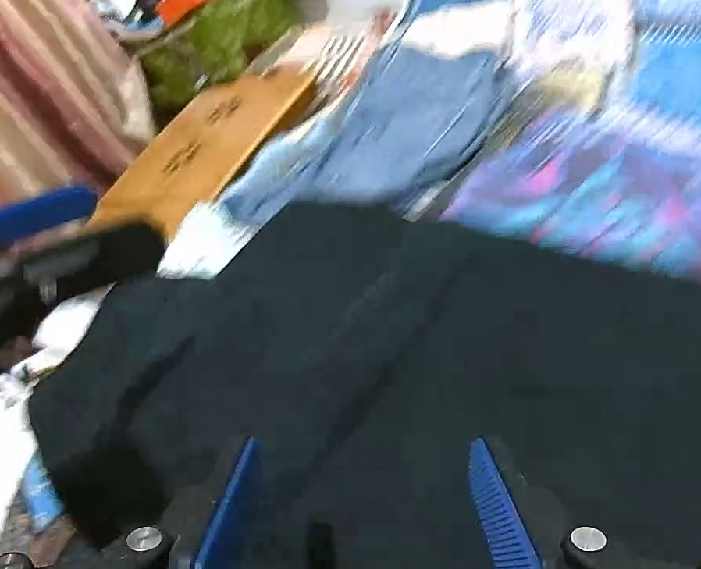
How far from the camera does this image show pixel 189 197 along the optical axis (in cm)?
66.5

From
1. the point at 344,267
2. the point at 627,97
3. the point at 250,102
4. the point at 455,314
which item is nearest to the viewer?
the point at 455,314

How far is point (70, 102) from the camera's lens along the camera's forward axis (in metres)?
1.397

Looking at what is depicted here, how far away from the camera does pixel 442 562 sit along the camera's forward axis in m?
0.133

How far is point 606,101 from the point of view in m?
0.322

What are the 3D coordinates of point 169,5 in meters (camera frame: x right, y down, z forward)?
(-0.580, -0.914, 1.286)

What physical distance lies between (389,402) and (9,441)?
736 millimetres

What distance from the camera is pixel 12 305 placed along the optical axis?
0.099 metres

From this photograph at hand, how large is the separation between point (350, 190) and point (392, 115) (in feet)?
0.433

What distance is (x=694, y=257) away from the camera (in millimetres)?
211

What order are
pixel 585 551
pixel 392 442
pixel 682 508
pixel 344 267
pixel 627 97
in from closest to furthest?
pixel 585 551 < pixel 682 508 < pixel 392 442 < pixel 344 267 < pixel 627 97

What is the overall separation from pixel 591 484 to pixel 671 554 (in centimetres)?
3.8

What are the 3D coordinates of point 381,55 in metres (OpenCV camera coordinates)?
(0.044, -0.344, 0.660)

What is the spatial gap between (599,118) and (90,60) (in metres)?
1.729

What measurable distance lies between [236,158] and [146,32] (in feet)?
3.651

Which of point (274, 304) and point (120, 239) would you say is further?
point (274, 304)

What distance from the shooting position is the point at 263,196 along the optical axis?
47.4 cm

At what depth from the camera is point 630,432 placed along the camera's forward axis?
0.465 feet

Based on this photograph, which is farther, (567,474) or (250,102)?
(250,102)

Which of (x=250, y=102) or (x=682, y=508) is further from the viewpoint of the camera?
(x=250, y=102)

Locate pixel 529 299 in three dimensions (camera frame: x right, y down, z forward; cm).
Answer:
(7.5, 0.5, 19.2)

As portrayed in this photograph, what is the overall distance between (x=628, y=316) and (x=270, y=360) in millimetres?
160

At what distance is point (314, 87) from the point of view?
80.7 cm
